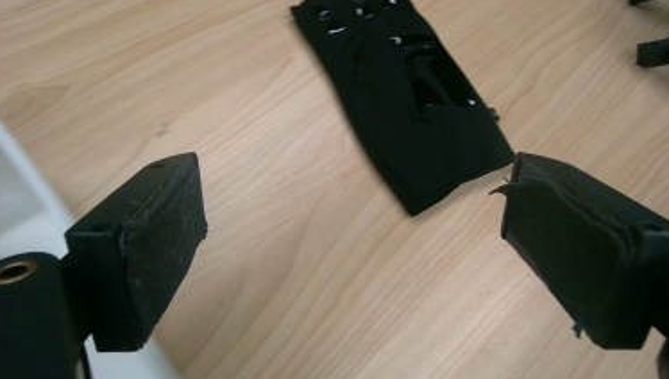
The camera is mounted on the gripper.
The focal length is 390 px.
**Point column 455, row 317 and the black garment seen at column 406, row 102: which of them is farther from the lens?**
The black garment seen at column 406, row 102

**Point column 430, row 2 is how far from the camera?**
About 32.7 cm

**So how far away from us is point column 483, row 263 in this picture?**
About 24.0 cm

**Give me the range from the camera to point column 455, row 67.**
About 28.7 cm

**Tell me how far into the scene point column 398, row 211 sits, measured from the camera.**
About 24.4 cm

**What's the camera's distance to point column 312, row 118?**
About 26.2 cm

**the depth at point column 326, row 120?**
About 26.3 cm

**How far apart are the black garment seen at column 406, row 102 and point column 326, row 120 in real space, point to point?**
About 5.5 cm

